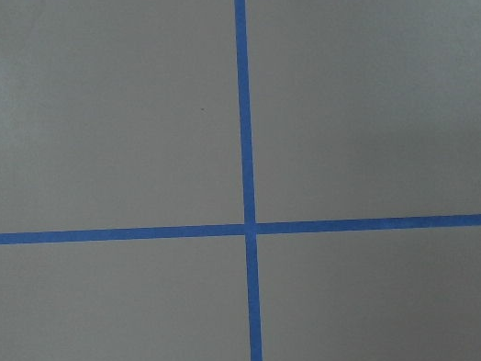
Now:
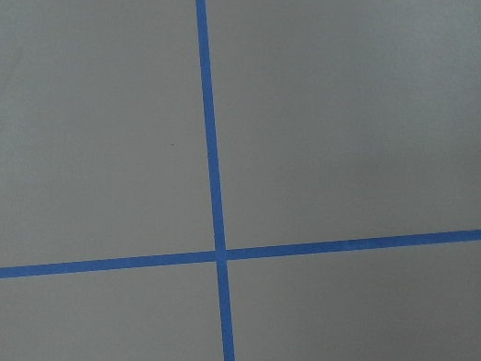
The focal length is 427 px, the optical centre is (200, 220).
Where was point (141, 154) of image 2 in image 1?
[169, 118]
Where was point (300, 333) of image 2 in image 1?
[331, 314]
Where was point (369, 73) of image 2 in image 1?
[418, 40]
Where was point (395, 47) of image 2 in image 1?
[447, 12]
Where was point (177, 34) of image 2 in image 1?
out of view
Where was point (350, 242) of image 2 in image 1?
[388, 219]
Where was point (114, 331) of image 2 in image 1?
[135, 303]
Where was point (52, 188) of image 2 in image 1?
[73, 151]
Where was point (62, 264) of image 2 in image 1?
[82, 231]
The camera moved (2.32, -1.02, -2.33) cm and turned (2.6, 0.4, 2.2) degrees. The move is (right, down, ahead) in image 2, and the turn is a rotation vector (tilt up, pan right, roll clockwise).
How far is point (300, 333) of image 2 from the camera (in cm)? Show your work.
Same point in image 1: (331, 314)
Lens distortion: small
Corrected for the turn = (331, 314) rotated by (-2.6, -0.4, -2.2) degrees = (333, 329)
Shift in x = 333 - 300 = 33 px
Pixels from centre = 333 - 200 = 133 px
Depth = (focal length * move right - pixels from centre * move ahead) / shift = (427 * 2.32 - 133 * (-2.33)) / 33 = (990.64 - (-309.89)) / 33 = 1300.53 / 33 = 39.4 cm
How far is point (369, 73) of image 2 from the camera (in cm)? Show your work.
Same point in image 1: (418, 40)
Lens distortion: small
Corrected for the turn = (418, 40) rotated by (-2.6, -0.4, -2.2) degrees = (404, 55)
Shift in x = 404 - 369 = 35 px
Pixels from centre = 404 - 200 = 204 px
Depth = (focal length * move right - pixels from centre * move ahead) / shift = (427 * 2.32 - 204 * (-2.33)) / 35 = (990.64 - (-475.32)) / 35 = 1465.96 / 35 = 41.9 cm
